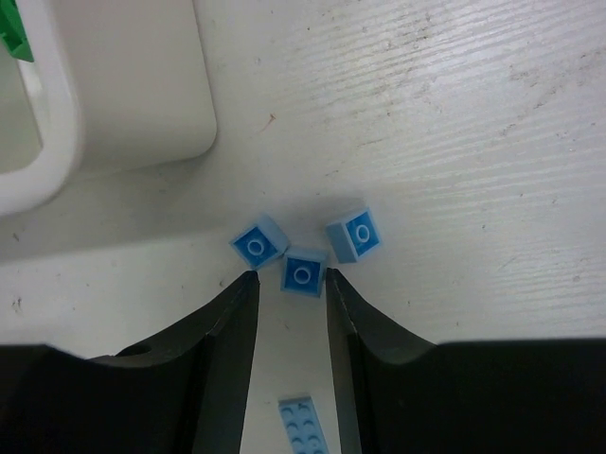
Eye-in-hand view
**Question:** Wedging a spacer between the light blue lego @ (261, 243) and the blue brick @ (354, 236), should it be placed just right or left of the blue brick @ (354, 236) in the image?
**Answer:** left

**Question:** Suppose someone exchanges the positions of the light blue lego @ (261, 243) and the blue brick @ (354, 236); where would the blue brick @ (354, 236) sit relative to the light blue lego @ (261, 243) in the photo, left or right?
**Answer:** left

